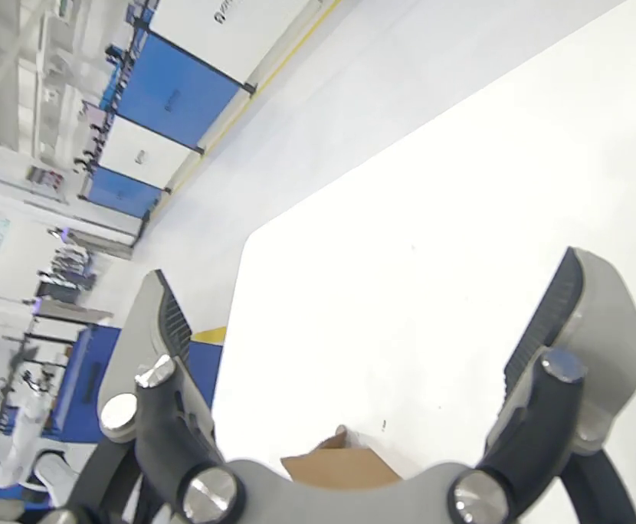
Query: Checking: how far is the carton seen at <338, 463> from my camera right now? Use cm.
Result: 36.5cm
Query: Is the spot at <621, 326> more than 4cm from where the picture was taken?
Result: yes
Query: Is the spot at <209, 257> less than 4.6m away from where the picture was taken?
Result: yes
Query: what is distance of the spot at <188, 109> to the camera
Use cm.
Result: 412.8cm
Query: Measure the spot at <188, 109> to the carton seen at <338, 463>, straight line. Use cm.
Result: 446.3cm
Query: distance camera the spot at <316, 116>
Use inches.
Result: 93.5in
